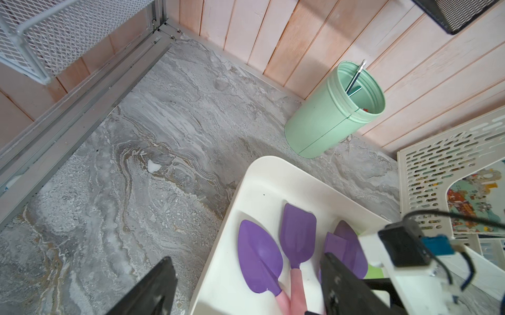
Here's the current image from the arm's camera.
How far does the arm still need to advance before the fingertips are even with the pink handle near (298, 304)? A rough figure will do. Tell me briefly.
7 cm along the approach axis.
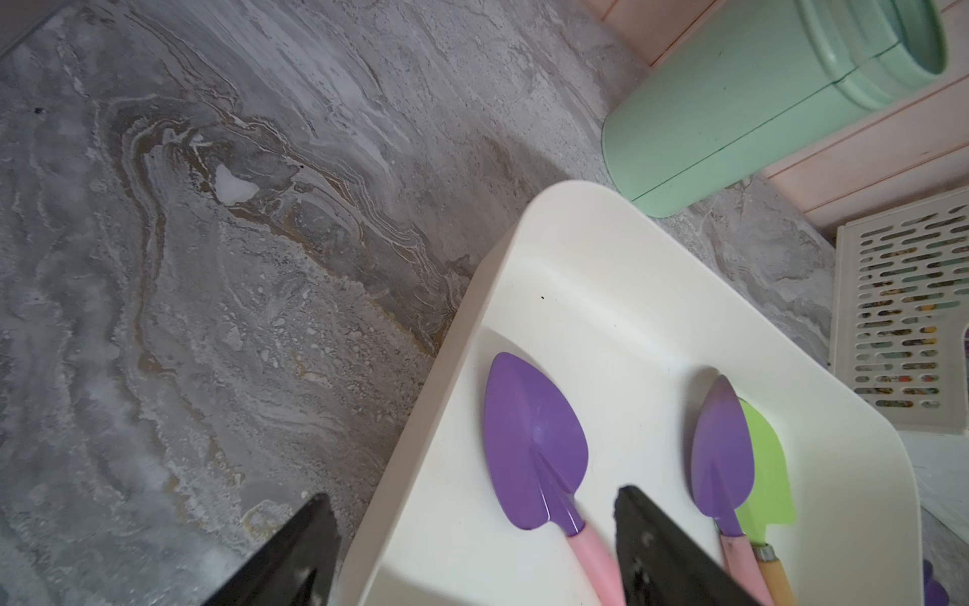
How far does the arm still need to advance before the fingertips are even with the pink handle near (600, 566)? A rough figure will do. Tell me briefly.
5 cm along the approach axis.
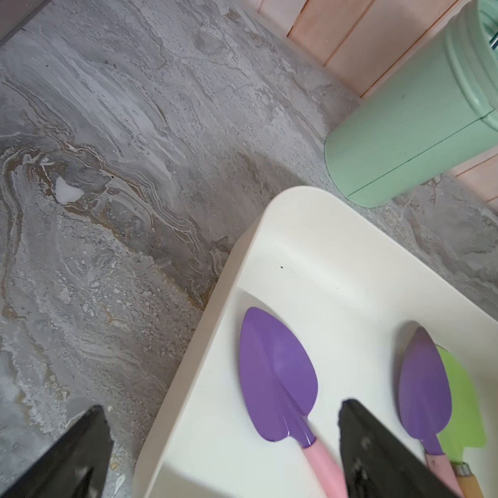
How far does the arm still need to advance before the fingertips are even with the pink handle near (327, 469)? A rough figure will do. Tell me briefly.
6 cm along the approach axis.
